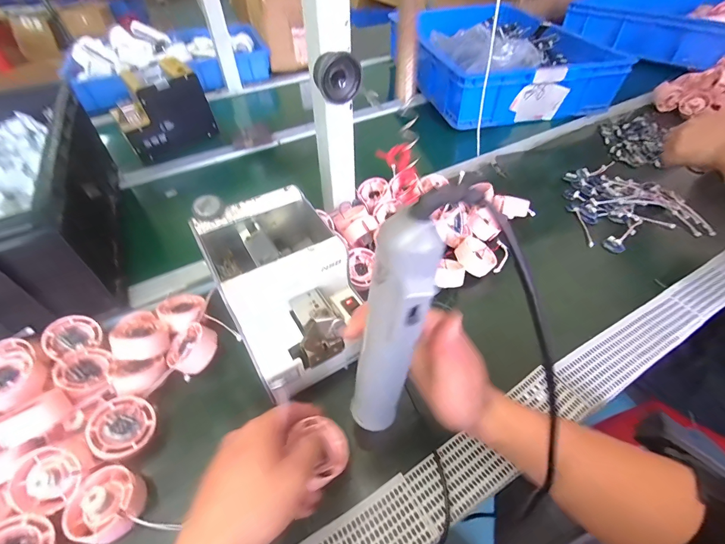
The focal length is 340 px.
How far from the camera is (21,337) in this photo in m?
0.39

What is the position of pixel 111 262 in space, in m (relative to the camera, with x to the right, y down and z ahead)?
(-0.365, -0.013, 0.498)

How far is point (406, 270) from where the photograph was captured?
16.3cm

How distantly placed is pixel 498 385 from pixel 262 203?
17.29 inches

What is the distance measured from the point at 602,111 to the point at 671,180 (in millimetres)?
278

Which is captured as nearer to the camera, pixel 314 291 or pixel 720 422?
pixel 314 291

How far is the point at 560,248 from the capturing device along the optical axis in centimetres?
56.4

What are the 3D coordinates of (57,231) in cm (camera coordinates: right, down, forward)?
(-31.4, -4.1, 35.2)

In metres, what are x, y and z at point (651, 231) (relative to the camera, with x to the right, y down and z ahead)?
(0.480, -0.067, 0.569)

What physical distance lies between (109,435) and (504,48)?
929 mm

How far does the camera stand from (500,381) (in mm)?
532

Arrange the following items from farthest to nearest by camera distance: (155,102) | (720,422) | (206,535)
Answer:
(155,102) → (720,422) → (206,535)

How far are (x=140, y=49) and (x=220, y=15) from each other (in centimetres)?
35.6

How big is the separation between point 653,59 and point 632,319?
3.462ft

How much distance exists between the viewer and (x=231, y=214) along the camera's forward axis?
366 mm

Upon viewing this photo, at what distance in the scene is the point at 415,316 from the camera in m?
0.18

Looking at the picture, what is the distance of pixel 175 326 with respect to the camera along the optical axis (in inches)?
16.02

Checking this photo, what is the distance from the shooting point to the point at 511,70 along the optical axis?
0.72m

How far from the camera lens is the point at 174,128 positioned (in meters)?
0.75

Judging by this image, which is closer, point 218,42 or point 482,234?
point 482,234

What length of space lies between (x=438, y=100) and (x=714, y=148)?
553mm

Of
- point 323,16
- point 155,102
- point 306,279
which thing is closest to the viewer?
point 306,279

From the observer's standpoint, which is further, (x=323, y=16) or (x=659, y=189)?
(x=659, y=189)
